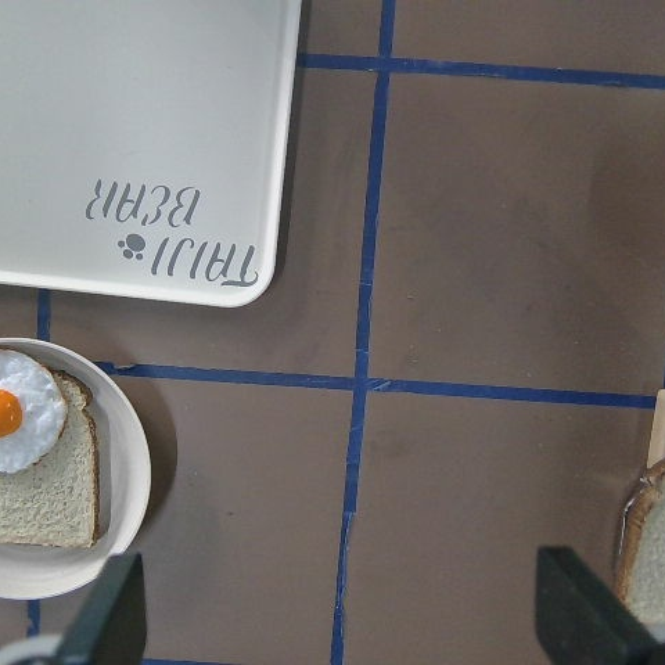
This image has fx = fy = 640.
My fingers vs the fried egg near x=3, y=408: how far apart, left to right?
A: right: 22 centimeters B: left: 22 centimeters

B: left: 22 centimeters

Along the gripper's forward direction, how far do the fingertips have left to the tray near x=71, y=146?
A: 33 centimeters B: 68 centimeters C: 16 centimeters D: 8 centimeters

A: 33 centimeters

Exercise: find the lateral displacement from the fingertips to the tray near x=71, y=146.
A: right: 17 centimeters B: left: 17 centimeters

B: left: 17 centimeters

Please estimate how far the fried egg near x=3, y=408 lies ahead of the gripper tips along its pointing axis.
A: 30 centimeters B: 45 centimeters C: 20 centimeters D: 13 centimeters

A: 30 centimeters

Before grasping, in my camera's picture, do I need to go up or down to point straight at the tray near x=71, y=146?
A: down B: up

B: up

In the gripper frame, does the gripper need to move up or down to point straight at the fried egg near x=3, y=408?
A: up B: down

B: down

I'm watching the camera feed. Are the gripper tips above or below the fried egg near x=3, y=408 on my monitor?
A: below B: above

A: below

